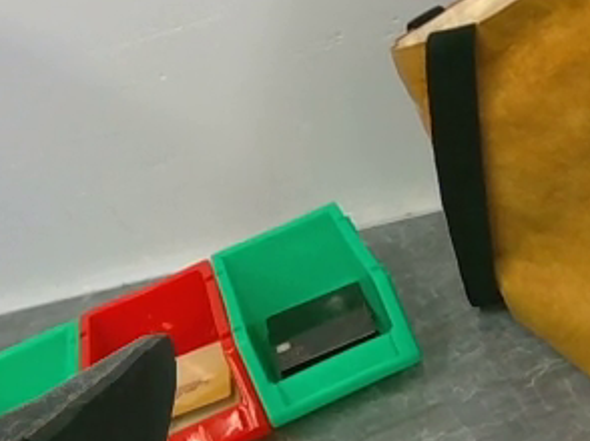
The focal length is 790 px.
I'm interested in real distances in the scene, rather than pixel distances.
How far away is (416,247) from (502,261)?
184 millimetres

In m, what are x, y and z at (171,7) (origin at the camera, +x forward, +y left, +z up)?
(0.752, 0.110, 0.195)

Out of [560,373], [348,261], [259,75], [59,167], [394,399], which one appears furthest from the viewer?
[59,167]

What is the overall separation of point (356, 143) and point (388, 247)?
0.371 ft

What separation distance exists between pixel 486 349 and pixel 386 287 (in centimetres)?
9.4

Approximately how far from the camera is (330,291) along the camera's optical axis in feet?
2.308

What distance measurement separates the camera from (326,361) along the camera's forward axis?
57.6 centimetres

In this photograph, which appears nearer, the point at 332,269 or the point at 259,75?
the point at 332,269

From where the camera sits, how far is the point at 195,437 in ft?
1.875

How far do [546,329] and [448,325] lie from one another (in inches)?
3.92

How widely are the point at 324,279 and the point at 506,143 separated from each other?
257 mm

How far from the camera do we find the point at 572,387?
525 mm

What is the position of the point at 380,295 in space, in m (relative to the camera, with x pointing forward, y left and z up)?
(0.586, -0.065, -0.057)

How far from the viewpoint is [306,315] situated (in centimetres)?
67.8

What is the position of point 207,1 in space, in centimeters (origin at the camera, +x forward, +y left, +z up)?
(74.3, 7.6, 19.9)

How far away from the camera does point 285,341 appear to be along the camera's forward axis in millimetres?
655

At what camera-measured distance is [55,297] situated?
946 mm

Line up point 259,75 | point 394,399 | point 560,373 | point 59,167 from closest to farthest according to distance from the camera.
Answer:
point 560,373, point 394,399, point 259,75, point 59,167

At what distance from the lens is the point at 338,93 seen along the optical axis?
0.768 m

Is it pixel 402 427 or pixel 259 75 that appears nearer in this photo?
pixel 402 427

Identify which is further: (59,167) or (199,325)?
(59,167)

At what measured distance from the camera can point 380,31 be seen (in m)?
0.731

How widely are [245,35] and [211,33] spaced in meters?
0.032
